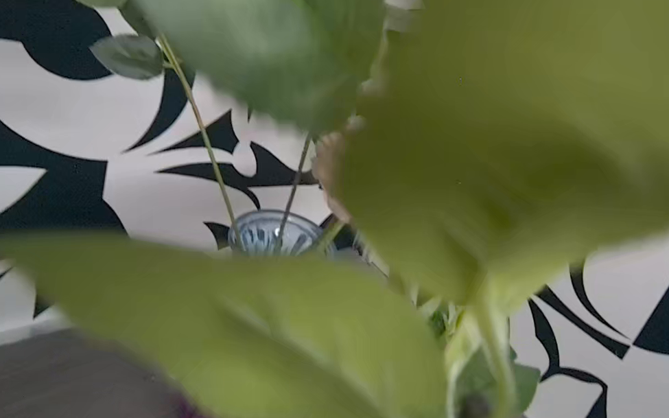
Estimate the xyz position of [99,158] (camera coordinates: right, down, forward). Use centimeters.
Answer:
(-25.7, -5.7, 54.9)

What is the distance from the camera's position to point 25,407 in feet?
1.633

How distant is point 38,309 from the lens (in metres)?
0.593

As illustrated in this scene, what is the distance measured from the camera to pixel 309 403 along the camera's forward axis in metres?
0.085

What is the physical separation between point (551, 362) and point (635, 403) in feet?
0.394

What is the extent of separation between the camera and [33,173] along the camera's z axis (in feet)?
1.690

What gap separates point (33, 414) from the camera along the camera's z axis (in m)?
0.495

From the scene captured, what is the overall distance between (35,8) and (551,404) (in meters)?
0.804

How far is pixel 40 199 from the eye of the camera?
1.749 feet

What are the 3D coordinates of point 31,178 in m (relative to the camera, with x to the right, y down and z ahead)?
(-0.306, -0.033, 0.517)

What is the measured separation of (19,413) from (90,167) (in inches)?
8.98

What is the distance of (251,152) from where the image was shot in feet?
2.225

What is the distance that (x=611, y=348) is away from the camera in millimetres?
634

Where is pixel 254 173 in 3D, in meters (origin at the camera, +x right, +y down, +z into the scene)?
(-0.112, -0.053, 0.700)

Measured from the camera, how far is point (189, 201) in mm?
652
